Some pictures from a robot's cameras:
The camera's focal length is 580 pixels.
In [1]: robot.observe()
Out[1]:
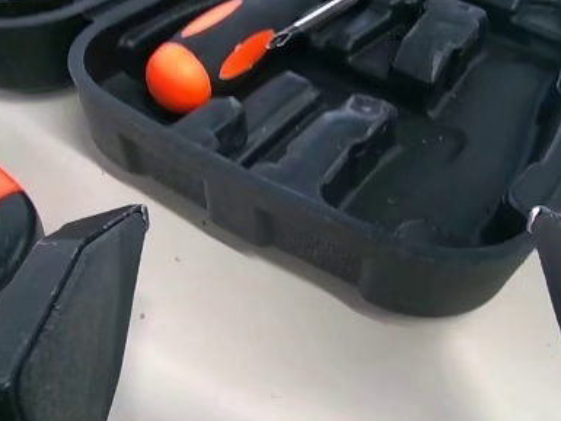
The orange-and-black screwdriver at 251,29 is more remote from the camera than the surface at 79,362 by 11.1cm.
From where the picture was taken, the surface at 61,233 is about 8.2cm away.
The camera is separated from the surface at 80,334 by 7.3cm.
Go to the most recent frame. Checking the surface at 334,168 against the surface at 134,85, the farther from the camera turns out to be the surface at 134,85.
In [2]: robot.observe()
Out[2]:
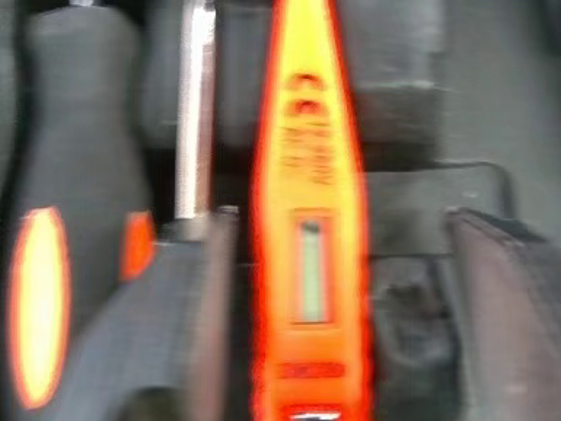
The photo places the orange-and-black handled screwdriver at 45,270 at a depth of 9.3cm.
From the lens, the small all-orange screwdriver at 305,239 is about 9.5cm away.
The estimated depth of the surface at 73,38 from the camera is 10.4cm.
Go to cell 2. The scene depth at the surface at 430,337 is 9.6cm.
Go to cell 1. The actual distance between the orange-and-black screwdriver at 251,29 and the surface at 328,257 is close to 8.8cm.
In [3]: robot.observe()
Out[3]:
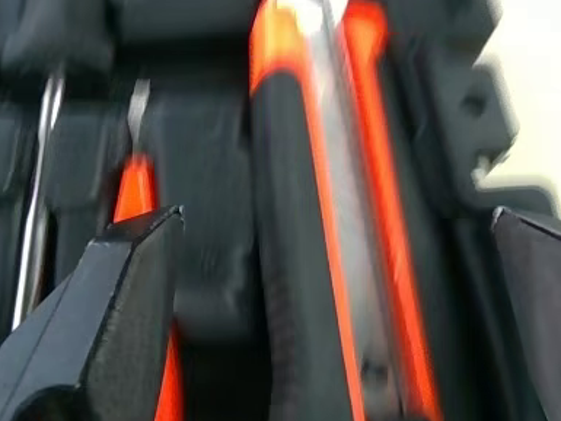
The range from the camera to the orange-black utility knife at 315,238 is 10.3cm.
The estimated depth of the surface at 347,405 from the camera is 9.3cm.
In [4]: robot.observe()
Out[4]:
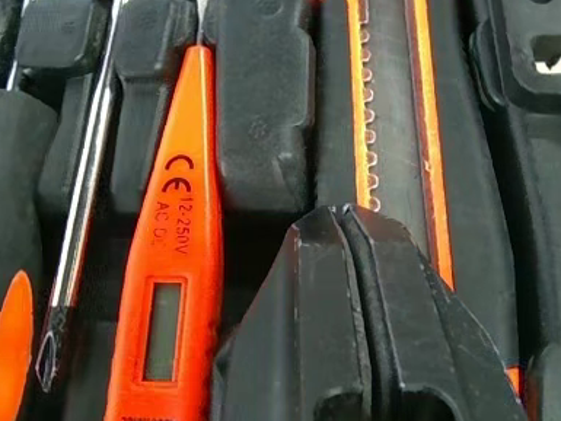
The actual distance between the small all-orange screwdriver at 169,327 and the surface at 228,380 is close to 3.6cm.
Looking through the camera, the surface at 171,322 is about 9.9cm away.
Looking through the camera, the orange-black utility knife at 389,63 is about 11.5cm away.
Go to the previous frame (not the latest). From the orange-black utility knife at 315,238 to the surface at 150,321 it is 3.3cm.
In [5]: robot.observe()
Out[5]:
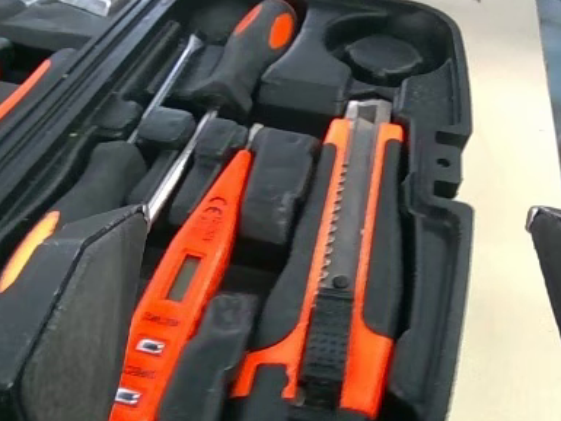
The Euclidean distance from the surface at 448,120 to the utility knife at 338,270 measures 8.6cm.
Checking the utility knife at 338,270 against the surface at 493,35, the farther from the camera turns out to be the surface at 493,35.
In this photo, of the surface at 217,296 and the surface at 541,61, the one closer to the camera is the surface at 217,296.
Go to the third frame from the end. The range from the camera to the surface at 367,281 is 11.1cm.
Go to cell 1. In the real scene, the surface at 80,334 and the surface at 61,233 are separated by 1.6cm, point to point.
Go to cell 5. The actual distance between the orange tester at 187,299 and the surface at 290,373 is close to 3.8cm.
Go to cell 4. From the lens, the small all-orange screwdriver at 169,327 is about 9.9cm away.
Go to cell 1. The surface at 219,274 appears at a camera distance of 14.8cm.
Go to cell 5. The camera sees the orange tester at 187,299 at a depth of 16.5cm.
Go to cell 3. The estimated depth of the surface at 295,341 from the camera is 9.6cm.
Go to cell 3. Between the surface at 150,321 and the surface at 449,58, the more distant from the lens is the surface at 449,58.
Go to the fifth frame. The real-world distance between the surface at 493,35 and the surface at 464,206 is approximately 16.5cm.
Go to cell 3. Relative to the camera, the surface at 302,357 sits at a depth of 9.5cm.
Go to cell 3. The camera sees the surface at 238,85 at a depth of 13.4cm.
